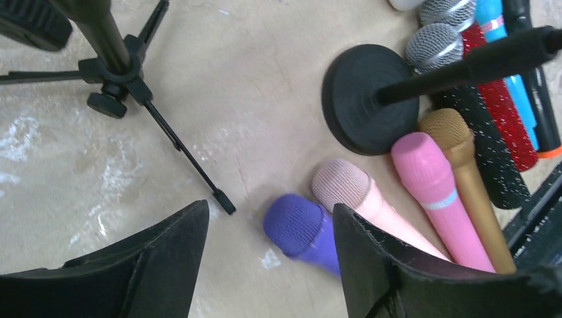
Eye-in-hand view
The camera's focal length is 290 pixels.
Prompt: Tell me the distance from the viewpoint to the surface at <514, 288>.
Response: about 0.038 m

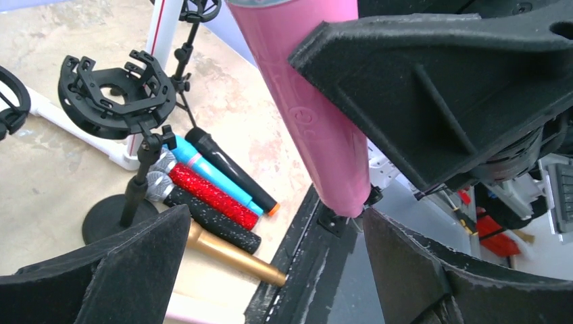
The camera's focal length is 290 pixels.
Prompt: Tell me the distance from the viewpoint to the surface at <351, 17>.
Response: about 0.079 m

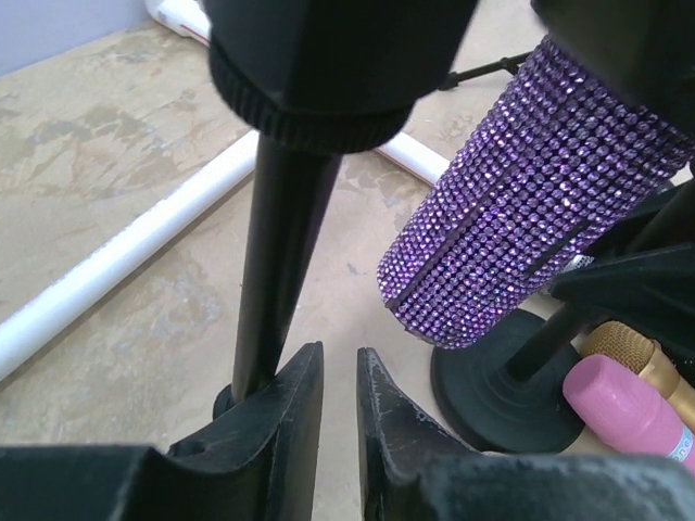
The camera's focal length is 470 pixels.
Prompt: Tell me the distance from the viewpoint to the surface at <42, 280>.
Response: about 0.324 m

